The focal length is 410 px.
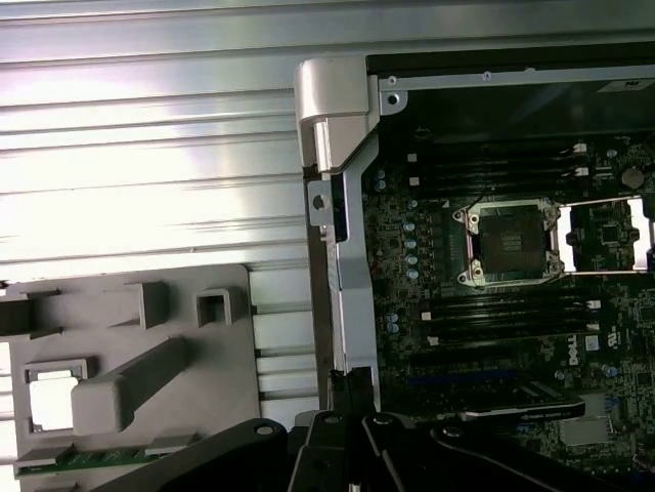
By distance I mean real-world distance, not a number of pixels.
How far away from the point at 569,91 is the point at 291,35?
0.24 m

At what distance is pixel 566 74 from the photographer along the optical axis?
0.21m

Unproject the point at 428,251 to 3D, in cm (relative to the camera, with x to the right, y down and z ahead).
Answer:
(9.1, -0.2, 35.7)

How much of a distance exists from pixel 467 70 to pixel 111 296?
33.7 centimetres

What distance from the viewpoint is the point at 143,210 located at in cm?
37.1

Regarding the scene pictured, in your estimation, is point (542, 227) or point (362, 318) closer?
point (362, 318)

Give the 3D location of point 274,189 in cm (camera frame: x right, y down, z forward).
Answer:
(-4.6, -5.9, 37.3)

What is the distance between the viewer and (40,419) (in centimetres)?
34.7

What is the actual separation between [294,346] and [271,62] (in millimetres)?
263

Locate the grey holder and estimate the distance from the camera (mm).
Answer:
[155,306], 346 mm

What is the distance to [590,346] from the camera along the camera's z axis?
361mm

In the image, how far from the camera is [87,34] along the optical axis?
1.216 feet

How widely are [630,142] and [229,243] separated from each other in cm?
37.7

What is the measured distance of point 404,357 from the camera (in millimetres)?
356

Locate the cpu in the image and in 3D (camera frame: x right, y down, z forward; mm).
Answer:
(51, 401), at (-237, 128, 347)

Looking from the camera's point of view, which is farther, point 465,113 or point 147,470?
point 465,113

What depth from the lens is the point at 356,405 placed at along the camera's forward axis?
0.461ft

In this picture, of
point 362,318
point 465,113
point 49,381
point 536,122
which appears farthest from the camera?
point 49,381

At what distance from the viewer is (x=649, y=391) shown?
362 millimetres
